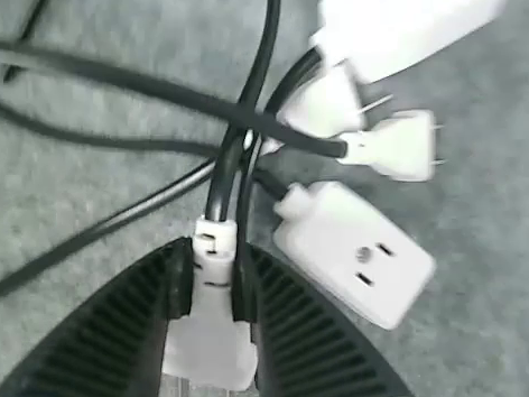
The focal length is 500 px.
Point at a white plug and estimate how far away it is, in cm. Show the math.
Location: (334, 236)
Opposite edges: (285, 197), (415, 299)
Apparent span = √((415 − 285)² + (299 − 197)²) = 165 px
True span ≈ 5.7 cm
Distance from the camera = focal length × true span ÷ apparent span = 500 × 5.7 ÷ 165 = 17.3 cm
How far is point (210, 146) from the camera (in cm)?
17.4
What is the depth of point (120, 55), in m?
0.165
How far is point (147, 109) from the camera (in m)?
0.169
